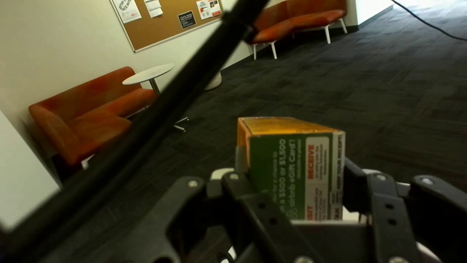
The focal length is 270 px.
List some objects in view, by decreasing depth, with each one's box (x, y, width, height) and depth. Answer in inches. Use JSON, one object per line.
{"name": "orange sofa", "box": [251, 0, 96, 60], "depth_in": 214.6}
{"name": "cork bulletin board", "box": [111, 0, 111, 53], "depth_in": 169.4}
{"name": "orange sofa", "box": [29, 66, 127, 100], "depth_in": 133.3}
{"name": "round white table", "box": [122, 63, 52, 32], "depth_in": 124.3}

